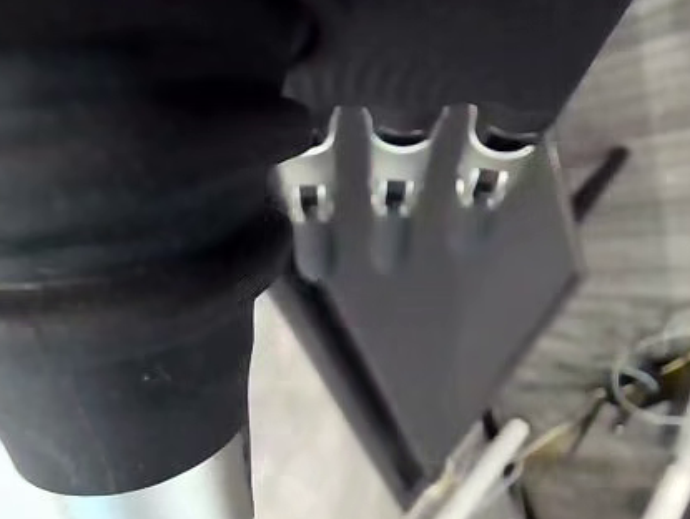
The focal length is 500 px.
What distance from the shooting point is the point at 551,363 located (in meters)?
0.949

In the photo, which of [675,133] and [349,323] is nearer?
[349,323]

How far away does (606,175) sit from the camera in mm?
647

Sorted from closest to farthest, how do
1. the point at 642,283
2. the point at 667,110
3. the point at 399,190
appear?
1. the point at 399,190
2. the point at 667,110
3. the point at 642,283

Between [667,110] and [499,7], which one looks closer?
[499,7]

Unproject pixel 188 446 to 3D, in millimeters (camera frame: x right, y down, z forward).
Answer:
(-21, 25, 66)

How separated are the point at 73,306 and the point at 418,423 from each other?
35.0 centimetres

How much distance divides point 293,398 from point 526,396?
0.900 m

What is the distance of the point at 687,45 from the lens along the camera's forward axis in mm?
562

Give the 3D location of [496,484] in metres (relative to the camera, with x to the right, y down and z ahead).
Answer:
(0.398, 0.592, 1.224)

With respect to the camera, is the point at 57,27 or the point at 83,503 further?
the point at 83,503

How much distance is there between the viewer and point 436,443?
384 millimetres

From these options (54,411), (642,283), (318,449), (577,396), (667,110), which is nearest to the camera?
(54,411)

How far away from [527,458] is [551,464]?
6.2cm

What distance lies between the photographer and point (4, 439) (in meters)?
0.063

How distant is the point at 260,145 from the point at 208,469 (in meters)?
0.046

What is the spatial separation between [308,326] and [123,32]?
0.268 meters

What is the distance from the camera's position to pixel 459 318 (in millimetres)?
396

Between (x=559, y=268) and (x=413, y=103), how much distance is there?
0.485 metres

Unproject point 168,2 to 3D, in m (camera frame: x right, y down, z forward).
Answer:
(-0.013, -0.019, 0.040)

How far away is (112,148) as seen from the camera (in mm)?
42

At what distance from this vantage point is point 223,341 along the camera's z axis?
0.063 m

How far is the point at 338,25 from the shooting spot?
0.181 feet
